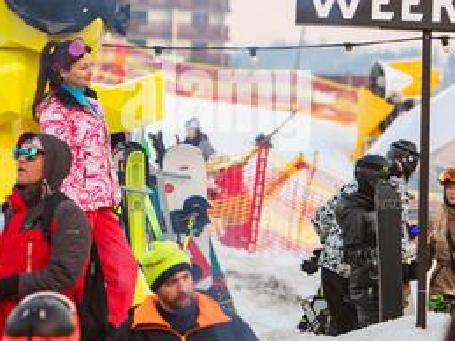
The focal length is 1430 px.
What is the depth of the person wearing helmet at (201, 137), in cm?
974.2
